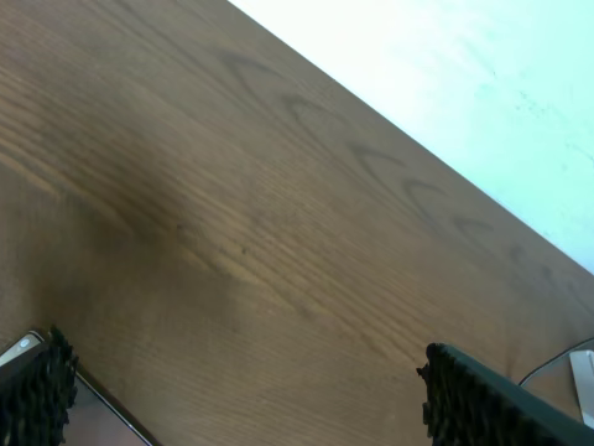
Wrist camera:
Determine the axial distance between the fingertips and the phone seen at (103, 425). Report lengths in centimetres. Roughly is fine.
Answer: Counting only the direction the gripper points, the phone seen at (103, 425) is ahead of the jaw tips by 10 cm.
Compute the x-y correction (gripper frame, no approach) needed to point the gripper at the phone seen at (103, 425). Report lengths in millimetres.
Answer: The sideways and vertical offset from the gripper's axis to the phone seen at (103, 425) is 101 mm left and 160 mm down.
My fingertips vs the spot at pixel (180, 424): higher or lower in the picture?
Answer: The fingertips are higher in the picture.
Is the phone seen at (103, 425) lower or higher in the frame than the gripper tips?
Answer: In the frame, the phone seen at (103, 425) appears lower than the gripper tips.
